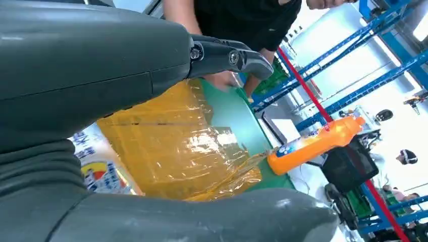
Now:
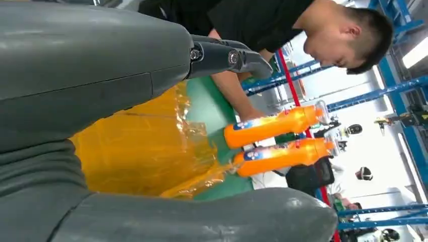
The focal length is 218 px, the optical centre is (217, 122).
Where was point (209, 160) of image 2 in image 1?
[242, 161]
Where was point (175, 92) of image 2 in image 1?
[197, 102]
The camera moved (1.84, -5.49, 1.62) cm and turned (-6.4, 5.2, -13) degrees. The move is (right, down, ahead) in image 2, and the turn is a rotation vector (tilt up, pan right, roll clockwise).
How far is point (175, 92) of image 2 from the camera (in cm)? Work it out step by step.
In image 1: (197, 102)
Lens distortion: small
Corrected for the turn = (197, 102) rotated by (6.4, -5.2, 13) degrees = (184, 70)
Parallax in y = 70 − 92 = -22 px
Pixels from centre = 70 − 122 = -52 px
Depth = (focal length × move down − pixels from centre × move ahead) / parallax = (218 × (-5.49) − (-52) × 1.62) / (-22) = (-1196.82 − (-84.24)) / (-22) = -1112.58 / (-22) = 50.6 cm
